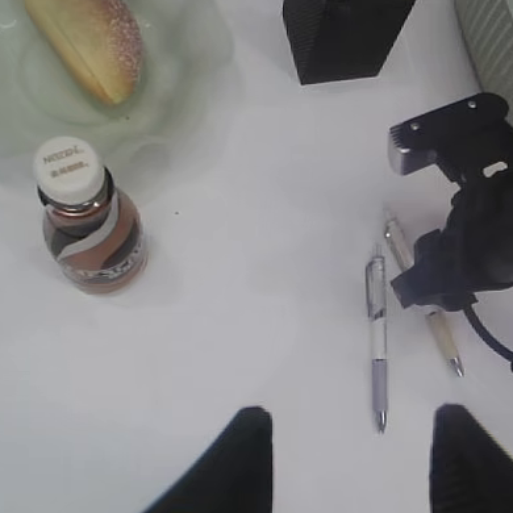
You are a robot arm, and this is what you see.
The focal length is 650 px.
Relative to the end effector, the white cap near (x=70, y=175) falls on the left.
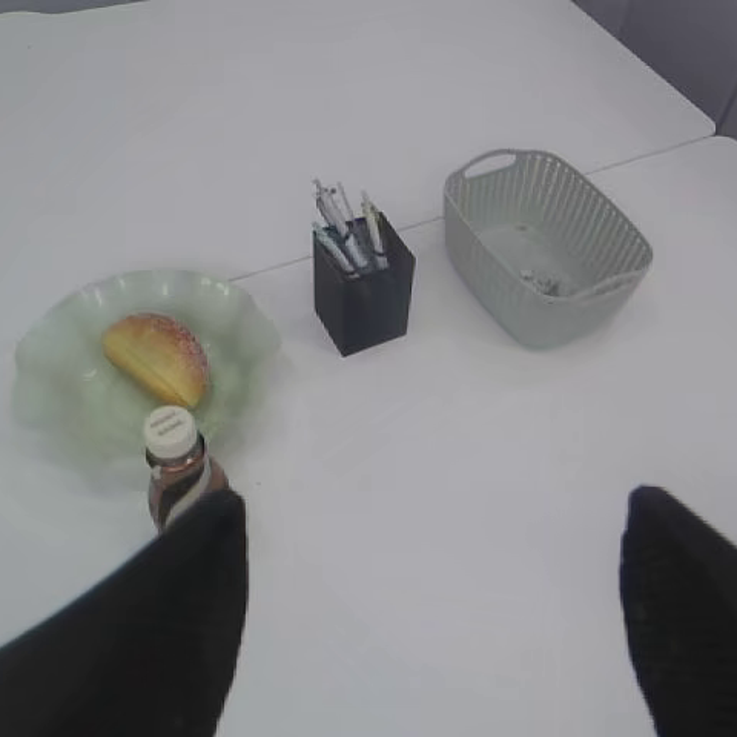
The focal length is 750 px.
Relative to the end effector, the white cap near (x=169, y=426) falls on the left.
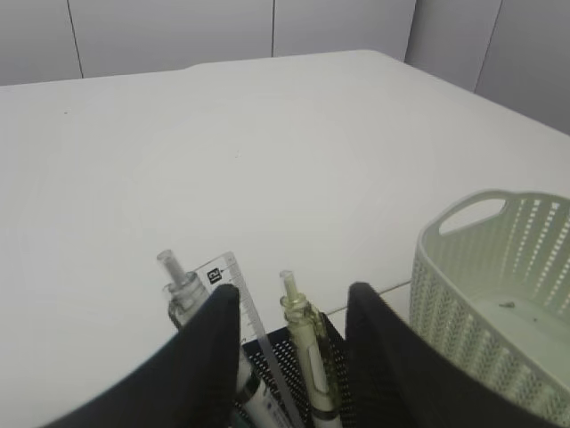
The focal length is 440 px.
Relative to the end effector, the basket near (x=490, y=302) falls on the right.
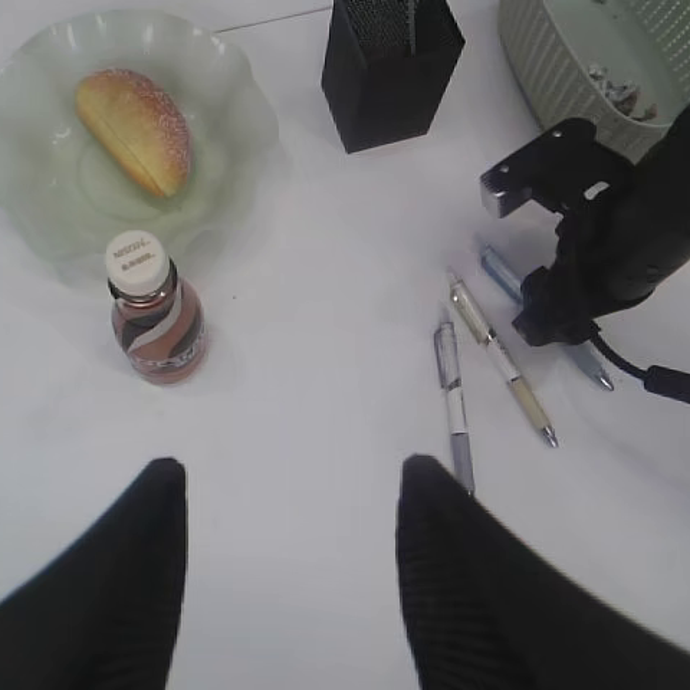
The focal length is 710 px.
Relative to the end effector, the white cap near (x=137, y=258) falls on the left.
